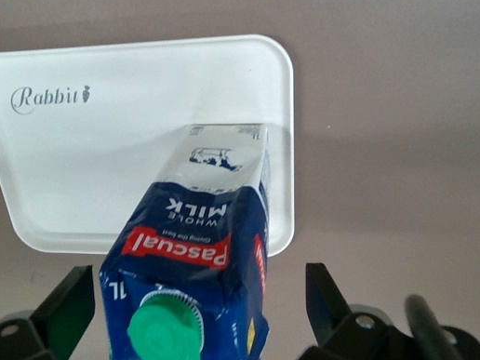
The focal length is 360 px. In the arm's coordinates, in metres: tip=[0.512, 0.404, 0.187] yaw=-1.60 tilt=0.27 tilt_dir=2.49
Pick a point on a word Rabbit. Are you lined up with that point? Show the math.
Word Rabbit: pixel (50, 97)
Spot straight below the gripper: (205, 251)
Error right in the picture ≈ -0.180 m
Error up in the picture ≈ 0.037 m
Picture right, in the arm's axes = (cos(yaw), sin(yaw)) = (cos(-1.60), sin(-1.60)) = (-0.029, -1.000)
Picture up, in the arm's axes = (-sin(yaw), cos(yaw)) = (1.000, -0.029)
Move = error right × picture right + error up × picture up = -0.180 × (-0.029, -1.000) + 0.037 × (1.000, -0.029) = (0.042, 0.179) m
New position = tip + move = (0.512, 0.404) + (0.042, 0.179) = (0.554, 0.583) m
Distance to move = √(0.042² + 0.179²) = 0.184 m
Lined up (within 0.02 m)? 0.184 ≥ 0.02, so no
